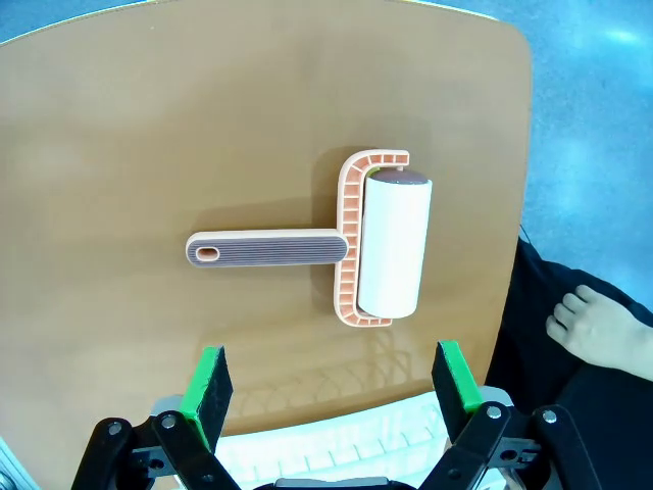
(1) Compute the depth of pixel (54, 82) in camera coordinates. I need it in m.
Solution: 0.186 m.
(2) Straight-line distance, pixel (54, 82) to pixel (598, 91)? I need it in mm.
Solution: 1790 mm.
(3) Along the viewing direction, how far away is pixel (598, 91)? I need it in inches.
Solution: 46.6 in.
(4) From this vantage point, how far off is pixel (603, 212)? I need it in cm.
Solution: 143.1 cm.
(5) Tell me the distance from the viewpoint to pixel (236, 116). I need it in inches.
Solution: 9.1 in.
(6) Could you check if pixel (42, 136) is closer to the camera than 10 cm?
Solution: No.
